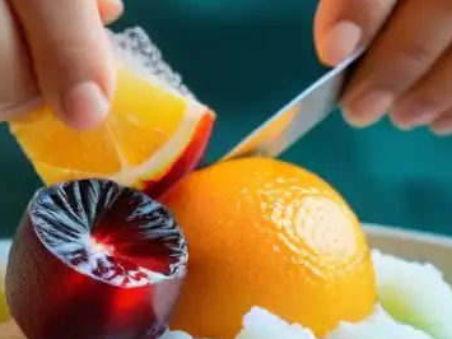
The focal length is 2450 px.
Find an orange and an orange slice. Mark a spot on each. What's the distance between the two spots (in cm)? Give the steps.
Orange: pixel (269, 250), depth ≈ 63.2 cm
Orange slice: pixel (129, 128), depth ≈ 66.6 cm
Difference across the image ≈ 4.9 cm
Depth difference = 66.6 − 63.2 = 3.4 cm
Straight-line distance = √(difference across the image² + depth difference²) = √(4.9² + 3.4²) = 6.0 cm
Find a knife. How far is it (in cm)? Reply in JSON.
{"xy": [297, 115], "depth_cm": 68.6}
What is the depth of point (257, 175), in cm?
65.5
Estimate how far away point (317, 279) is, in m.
0.632
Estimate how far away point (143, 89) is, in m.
0.668
